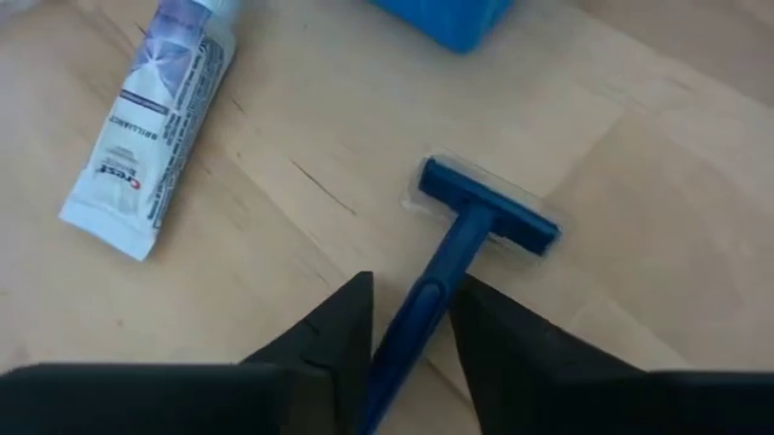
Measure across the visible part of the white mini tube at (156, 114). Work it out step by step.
Real size ≈ 2.6 cm
Edges: (119, 97), (196, 134)
Size in the image = √((196 - 119)² + (134 - 97)²) = 85 px
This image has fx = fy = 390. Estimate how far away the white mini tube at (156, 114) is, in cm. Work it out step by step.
Depth = focal length × real size / size in the image = 390 × 2.6 / 85 = 11.9 cm
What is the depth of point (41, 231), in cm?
13.8
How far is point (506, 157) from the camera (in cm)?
11.6
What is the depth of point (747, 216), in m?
0.103
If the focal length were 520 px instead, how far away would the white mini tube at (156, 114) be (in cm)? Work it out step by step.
Depth = focal length × real size / size in the image = 520 × 2.6 / 85 = 15.9 cm
